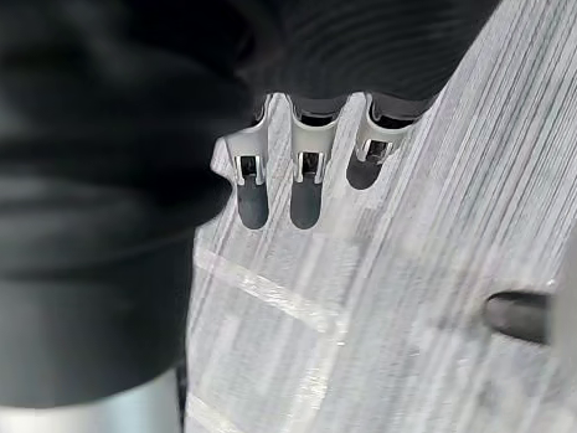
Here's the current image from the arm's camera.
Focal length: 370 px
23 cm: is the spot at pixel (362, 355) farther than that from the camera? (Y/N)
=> Y
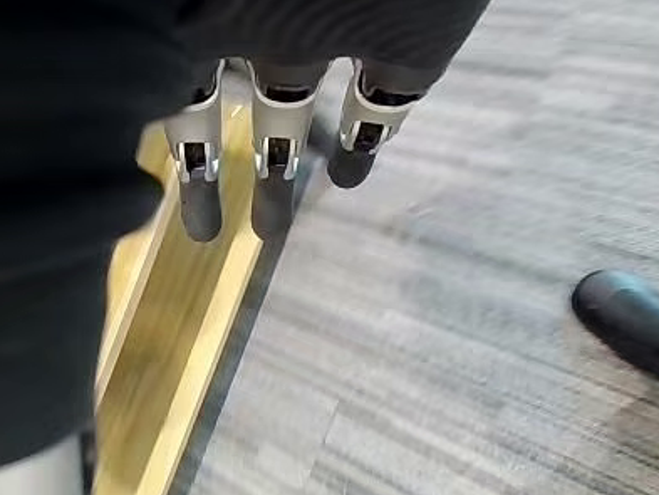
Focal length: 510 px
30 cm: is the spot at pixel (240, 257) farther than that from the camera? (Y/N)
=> Y
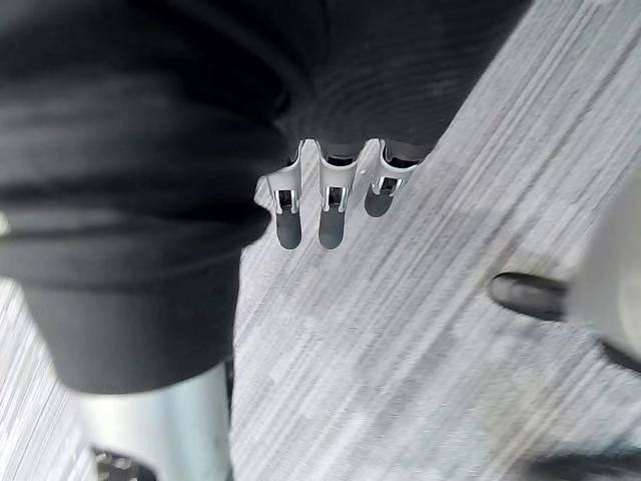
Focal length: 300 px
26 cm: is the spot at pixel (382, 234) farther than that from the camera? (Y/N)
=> Y
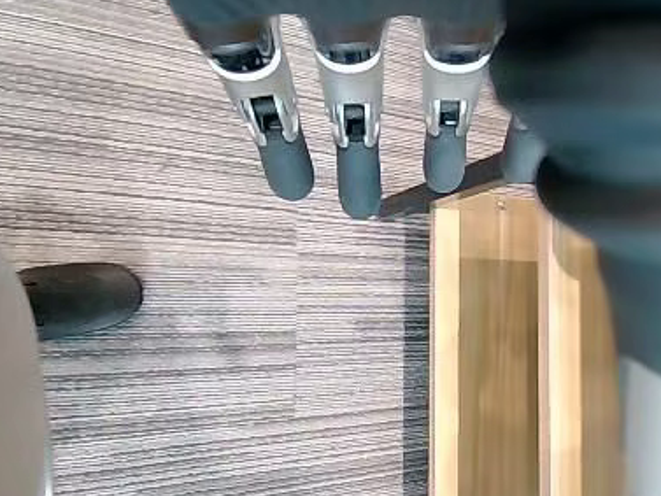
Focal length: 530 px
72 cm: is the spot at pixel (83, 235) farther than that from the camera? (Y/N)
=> N
